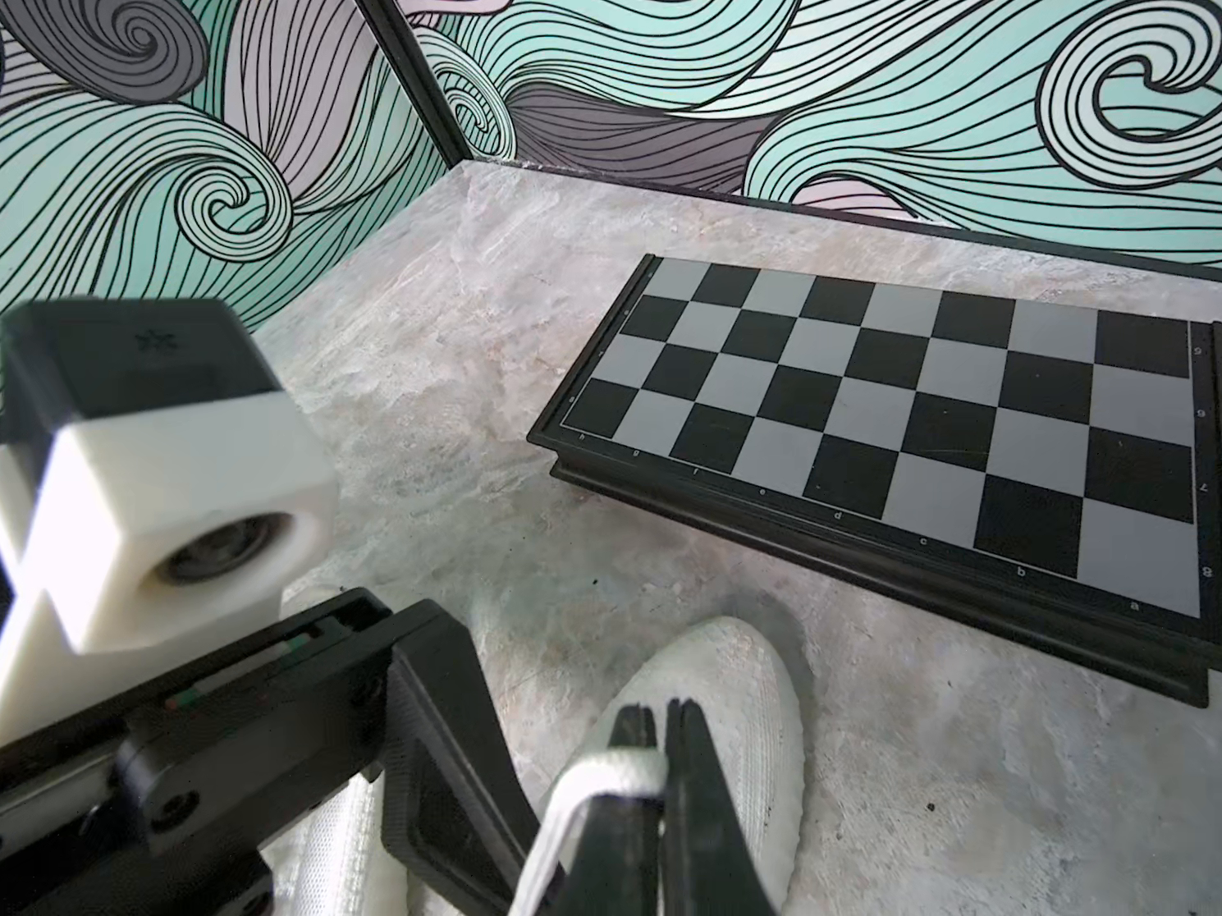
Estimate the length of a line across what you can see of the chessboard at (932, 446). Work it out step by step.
Actual span ≈ 15.9 cm
Opposite edges: (881, 591), (986, 295)
Span in pixels = √((986 − 881)² + (591 − 295)²) = 314 px
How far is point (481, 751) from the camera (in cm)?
13.5
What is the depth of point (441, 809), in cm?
14.3
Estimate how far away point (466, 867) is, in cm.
13.6
